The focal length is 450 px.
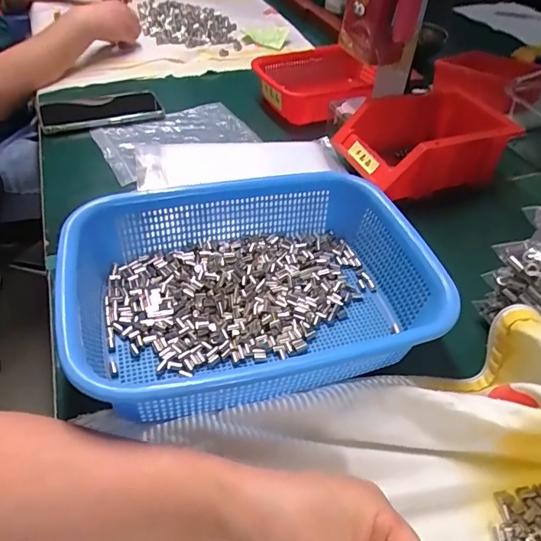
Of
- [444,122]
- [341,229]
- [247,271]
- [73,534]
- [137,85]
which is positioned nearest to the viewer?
[73,534]

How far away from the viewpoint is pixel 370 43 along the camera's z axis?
1.674 feet

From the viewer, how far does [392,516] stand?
0.759 feet

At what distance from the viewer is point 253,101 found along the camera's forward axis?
694 mm

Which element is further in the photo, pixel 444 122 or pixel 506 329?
pixel 444 122

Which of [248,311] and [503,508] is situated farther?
[248,311]

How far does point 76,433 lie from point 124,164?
1.228 ft

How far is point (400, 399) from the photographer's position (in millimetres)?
304

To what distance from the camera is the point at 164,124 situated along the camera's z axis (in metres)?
0.632

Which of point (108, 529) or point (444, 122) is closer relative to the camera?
point (108, 529)

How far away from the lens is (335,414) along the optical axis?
310 mm

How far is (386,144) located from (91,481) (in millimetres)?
526

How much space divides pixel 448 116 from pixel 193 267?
0.424 meters

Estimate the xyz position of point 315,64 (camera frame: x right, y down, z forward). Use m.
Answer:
(0.076, -0.348, 0.754)

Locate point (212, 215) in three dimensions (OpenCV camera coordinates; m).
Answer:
(-0.056, -0.052, 0.427)

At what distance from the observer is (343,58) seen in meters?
0.747

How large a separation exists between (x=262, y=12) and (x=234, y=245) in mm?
805

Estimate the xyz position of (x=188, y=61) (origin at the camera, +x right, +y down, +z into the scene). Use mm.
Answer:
(-148, -377, 805)

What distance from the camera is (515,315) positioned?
321 millimetres

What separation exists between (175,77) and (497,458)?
0.704m

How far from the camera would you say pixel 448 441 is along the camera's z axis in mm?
308

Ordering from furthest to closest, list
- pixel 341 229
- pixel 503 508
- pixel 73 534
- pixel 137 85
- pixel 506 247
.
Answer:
pixel 137 85 > pixel 341 229 > pixel 506 247 > pixel 503 508 > pixel 73 534

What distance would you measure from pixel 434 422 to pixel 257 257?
21.3 centimetres
